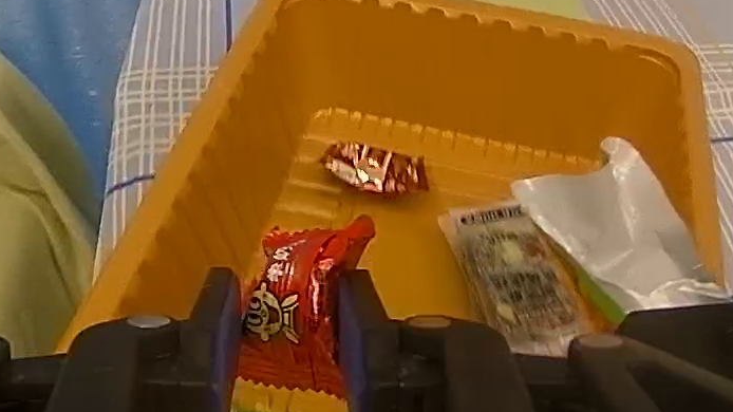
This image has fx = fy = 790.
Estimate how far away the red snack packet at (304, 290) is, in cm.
16.5
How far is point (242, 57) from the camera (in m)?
0.346
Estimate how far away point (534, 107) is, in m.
0.379
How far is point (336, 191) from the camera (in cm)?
37.1
